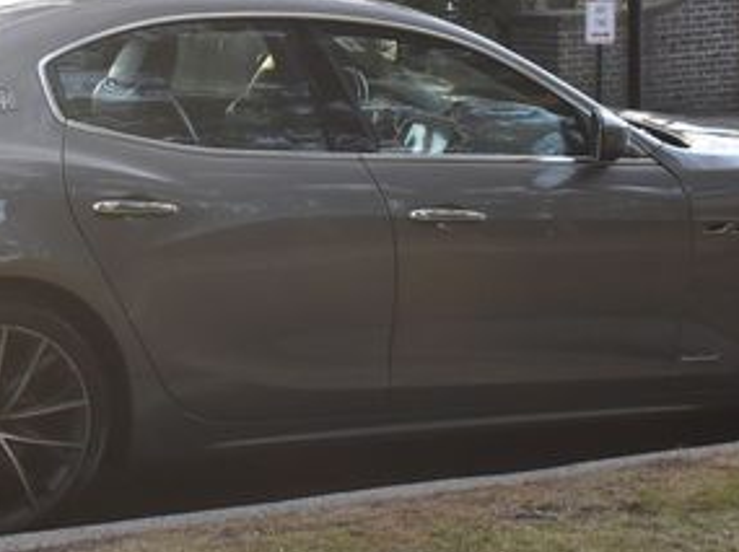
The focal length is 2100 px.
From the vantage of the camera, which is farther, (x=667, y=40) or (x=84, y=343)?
(x=667, y=40)

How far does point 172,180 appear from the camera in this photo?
5832 mm

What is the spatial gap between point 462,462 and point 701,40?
20074 millimetres

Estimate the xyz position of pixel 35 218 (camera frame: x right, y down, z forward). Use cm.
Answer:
(-90, -15, 558)

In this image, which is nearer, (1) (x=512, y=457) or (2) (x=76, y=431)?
(2) (x=76, y=431)

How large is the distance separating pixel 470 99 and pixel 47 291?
5.20 feet

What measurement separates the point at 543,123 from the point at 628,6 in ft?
60.2

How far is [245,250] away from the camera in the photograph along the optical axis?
5.91 metres

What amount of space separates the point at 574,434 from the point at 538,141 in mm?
1209

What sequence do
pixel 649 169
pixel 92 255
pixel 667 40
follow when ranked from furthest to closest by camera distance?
pixel 667 40
pixel 649 169
pixel 92 255

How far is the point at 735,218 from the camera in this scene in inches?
267

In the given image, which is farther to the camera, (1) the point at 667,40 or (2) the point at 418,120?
(1) the point at 667,40

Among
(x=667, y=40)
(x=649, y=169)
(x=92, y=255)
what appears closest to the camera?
(x=92, y=255)

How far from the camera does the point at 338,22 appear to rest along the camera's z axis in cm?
635

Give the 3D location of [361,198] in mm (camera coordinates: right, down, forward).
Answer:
(-23, -226, 6119)

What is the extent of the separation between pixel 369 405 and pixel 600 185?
104cm

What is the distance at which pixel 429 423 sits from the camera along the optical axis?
6.34 metres

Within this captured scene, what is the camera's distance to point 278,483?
6.59 m

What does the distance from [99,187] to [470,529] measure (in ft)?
4.50

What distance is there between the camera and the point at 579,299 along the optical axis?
21.4 feet

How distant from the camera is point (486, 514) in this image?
5.55 metres

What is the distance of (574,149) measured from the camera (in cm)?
662

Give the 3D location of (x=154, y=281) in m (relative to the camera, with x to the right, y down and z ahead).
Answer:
(-0.59, 0.01, 5.76)
